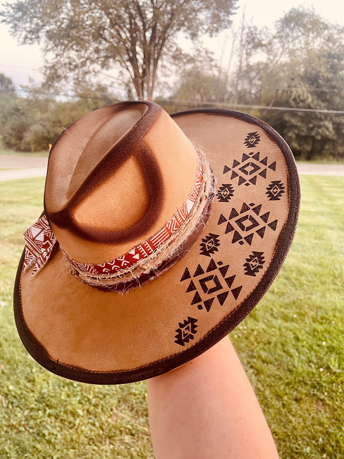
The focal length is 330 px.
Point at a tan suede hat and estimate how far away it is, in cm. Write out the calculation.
Position in the image: (151, 239)
Endpoints: (37, 358), (263, 124)
Span in pixels = sqrt((263 - 37)^2 + (358 - 124)^2) = 325 px
Real span: about 37.0 cm
Depth = focal length * real span / span in pixels = 330 * 37.0 / 325 = 37.6 cm
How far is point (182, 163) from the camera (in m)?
0.367
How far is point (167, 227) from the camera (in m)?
0.357
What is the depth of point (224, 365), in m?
0.339
